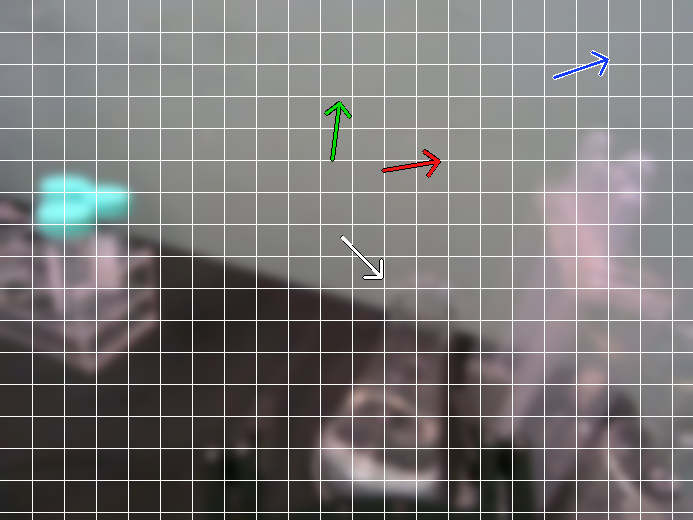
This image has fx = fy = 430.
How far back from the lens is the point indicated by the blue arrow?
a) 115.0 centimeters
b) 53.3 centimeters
b
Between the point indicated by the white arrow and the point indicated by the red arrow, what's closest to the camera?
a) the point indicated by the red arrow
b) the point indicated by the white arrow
a
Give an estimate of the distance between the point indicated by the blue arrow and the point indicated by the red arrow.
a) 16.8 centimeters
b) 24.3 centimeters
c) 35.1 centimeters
b
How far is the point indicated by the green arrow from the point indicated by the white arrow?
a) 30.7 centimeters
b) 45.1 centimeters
a
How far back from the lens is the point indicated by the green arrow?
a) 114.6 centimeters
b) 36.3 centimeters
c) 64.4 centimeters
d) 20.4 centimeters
c
